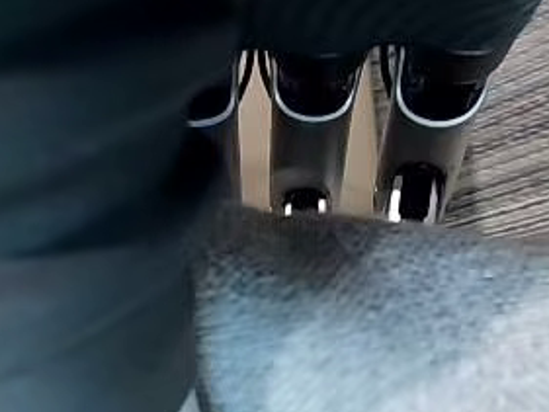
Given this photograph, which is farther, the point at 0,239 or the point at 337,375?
the point at 337,375

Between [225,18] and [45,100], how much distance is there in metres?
0.023

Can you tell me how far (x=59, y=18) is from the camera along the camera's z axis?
0.049m

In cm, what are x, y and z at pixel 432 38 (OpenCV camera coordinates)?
(2.4, -2.5, 9.5)

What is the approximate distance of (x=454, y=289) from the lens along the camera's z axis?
88 millimetres

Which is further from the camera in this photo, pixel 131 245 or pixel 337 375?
pixel 337 375

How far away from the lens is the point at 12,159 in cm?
5.0

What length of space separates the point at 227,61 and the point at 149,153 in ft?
0.049

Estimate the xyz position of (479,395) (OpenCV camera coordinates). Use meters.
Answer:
(0.029, 0.027, 0.083)

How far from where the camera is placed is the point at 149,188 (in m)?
0.061

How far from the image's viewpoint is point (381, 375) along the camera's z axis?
0.085 m

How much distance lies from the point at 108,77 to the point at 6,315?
0.024m

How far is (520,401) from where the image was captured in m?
0.082

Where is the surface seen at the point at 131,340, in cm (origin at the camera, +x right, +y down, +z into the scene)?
(-1.6, 1.5, 6.3)

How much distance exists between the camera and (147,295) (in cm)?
6.3

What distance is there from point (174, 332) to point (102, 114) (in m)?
0.028

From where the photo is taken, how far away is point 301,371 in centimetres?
8.6

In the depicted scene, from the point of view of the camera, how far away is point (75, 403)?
2.40 inches

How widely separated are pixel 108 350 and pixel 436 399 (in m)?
0.048

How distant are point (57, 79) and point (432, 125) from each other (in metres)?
0.094
